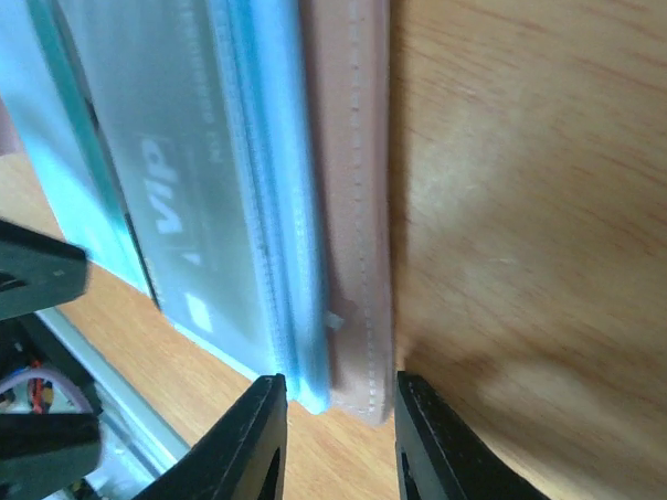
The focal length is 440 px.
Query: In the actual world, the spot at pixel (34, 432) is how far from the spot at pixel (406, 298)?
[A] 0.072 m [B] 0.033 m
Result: A
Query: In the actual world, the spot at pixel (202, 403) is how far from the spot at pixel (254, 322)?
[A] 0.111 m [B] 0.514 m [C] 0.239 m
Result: A
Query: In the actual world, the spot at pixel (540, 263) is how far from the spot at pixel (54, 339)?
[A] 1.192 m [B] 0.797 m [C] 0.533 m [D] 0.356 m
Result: D
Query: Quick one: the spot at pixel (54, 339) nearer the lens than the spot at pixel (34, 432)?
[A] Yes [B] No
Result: B
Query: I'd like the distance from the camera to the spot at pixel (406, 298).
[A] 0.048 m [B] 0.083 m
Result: B
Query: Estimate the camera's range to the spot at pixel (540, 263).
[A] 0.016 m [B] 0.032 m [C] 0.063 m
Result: C
